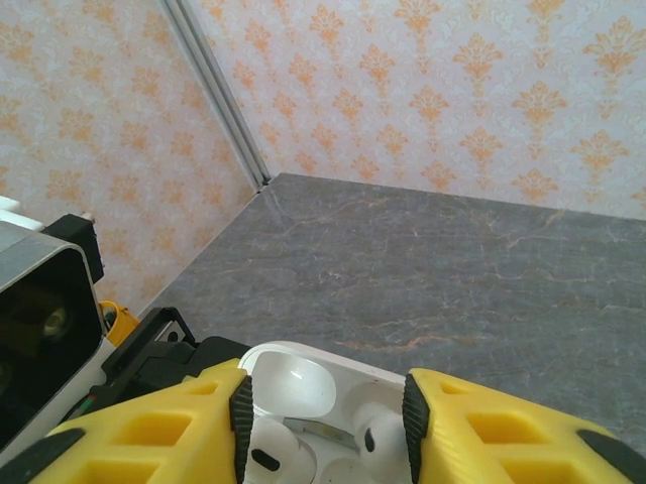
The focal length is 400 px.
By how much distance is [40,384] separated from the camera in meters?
0.096

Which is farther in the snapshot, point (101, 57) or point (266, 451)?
point (101, 57)

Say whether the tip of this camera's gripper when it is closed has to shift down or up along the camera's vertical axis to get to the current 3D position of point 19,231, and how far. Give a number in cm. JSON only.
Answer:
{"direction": "up", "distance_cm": 3.7}

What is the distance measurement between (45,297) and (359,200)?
64.4 centimetres

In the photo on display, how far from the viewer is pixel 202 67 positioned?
0.740m

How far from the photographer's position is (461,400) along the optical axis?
73mm

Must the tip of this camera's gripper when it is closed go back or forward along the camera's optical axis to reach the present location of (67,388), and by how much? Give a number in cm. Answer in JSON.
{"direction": "forward", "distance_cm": 3.2}

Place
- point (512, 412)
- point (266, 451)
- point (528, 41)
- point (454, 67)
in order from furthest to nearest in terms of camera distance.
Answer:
point (454, 67) > point (528, 41) > point (266, 451) > point (512, 412)

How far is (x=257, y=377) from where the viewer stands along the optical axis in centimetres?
11.2

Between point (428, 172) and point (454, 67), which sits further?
point (428, 172)

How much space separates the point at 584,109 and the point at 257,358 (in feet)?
1.663

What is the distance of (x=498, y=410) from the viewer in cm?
6.9

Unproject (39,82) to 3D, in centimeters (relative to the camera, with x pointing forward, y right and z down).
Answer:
(56.2, -41.3, -22.5)

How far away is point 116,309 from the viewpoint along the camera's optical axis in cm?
51.1

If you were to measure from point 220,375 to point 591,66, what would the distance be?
20.02 inches

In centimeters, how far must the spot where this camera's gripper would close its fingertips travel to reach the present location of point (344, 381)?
1.5

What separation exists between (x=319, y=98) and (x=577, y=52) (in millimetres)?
380

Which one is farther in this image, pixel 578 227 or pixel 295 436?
pixel 578 227

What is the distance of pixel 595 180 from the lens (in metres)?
0.507

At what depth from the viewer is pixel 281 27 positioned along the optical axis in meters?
0.616

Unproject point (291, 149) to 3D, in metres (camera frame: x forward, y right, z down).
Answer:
(0.810, -0.074, -0.183)

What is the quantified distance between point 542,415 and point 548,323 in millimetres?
437

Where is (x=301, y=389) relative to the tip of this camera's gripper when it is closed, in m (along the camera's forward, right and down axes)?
(0.017, -0.008, 0.007)

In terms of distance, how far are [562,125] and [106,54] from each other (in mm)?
676

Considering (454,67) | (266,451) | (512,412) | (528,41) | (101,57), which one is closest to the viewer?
(512,412)

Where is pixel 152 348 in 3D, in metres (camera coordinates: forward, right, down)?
(0.141, -0.062, 0.039)

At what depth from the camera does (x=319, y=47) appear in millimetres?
603
